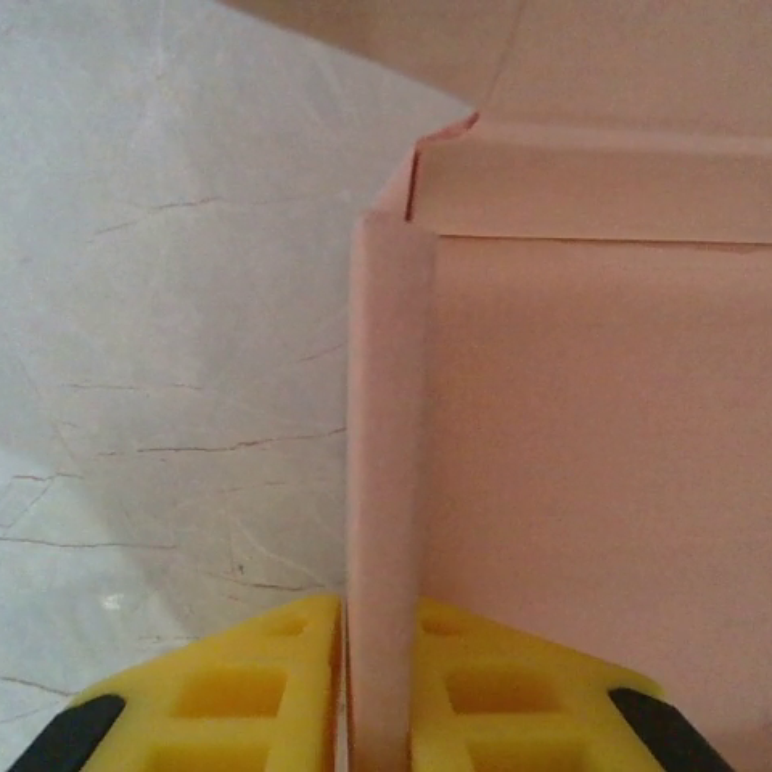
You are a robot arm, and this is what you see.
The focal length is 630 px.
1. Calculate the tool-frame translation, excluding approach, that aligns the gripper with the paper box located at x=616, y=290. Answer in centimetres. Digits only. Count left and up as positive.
-3.6, 4.5
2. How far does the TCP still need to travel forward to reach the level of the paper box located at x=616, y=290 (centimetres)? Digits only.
1.9
